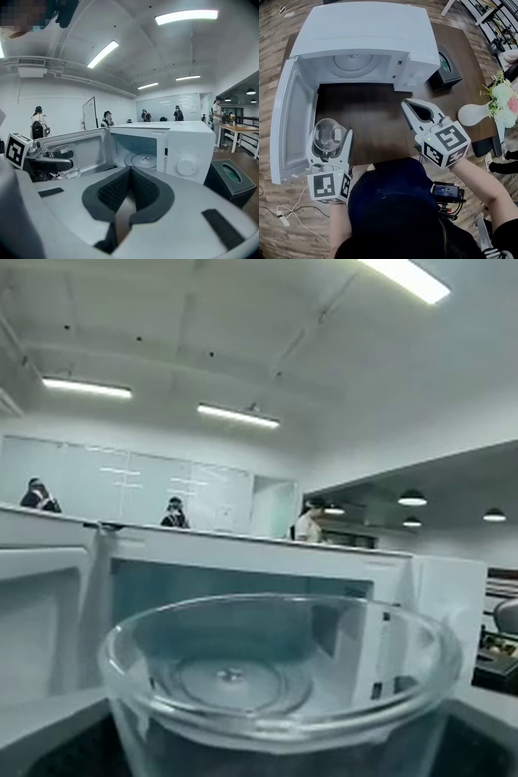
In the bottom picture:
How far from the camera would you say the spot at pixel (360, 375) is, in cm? The camera is 445 centimetres from the spot at pixel (360, 375).
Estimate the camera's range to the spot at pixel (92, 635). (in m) I'd say 0.26 metres.
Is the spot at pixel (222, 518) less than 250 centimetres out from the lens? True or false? False.
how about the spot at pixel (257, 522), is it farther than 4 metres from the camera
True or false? True.
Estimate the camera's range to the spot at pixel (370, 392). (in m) Depth: 4.27 metres.
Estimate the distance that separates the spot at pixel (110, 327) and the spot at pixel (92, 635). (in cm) Approximately 492 centimetres.
